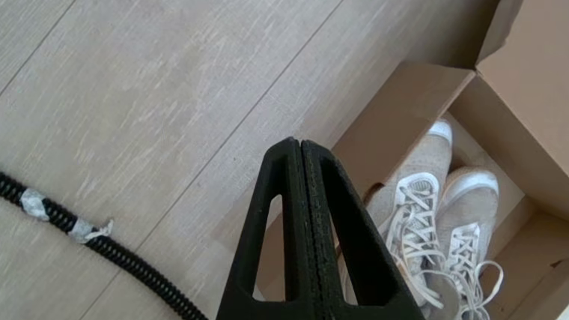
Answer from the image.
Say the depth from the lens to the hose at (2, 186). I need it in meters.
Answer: The depth is 0.445m.
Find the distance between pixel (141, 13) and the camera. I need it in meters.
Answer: 0.466m from the camera.
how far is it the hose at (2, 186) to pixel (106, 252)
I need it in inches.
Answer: Around 4.7in.
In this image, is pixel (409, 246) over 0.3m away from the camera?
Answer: yes
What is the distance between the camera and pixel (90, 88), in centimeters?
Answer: It's roughly 46.6cm from the lens.
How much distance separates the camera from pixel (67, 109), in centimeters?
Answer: About 46.3cm.
